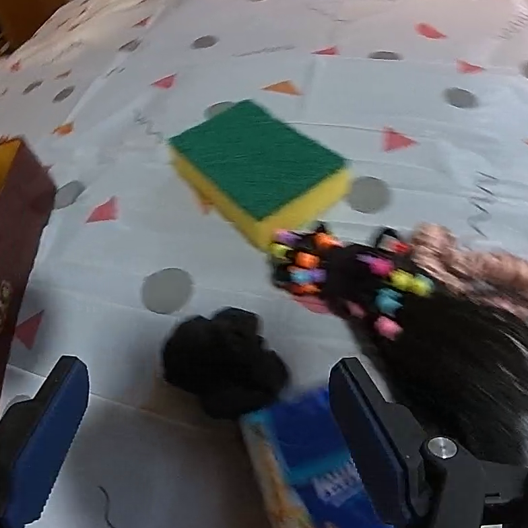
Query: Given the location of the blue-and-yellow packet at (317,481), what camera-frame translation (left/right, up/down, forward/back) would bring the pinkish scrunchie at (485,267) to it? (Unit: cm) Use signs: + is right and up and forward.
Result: [-10.1, -7.7, -4.4]
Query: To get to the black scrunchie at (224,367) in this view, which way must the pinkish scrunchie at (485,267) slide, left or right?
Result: left
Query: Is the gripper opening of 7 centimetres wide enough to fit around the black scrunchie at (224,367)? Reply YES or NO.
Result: YES
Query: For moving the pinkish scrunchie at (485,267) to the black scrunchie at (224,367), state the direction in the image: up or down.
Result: down
